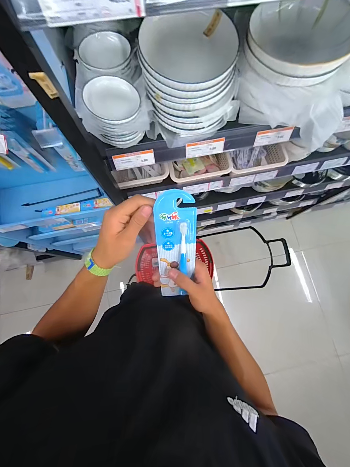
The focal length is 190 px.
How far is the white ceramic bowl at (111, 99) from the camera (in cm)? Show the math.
Endpoints: (82, 99), (140, 99)
Physical size ≈ 11.3 cm
Apparent size = 140 - 82 = 58 px
Distance = focal length × physical size / apparent size = 190 × 11.3 / 58 = 37.0 cm
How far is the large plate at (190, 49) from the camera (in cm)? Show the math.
Endpoints: (139, 50), (238, 50)
Physical size ≈ 18.1 cm
Apparent size = 238 - 139 = 99 px
Distance = focal length × physical size / apparent size = 190 × 18.1 / 99 = 34.7 cm
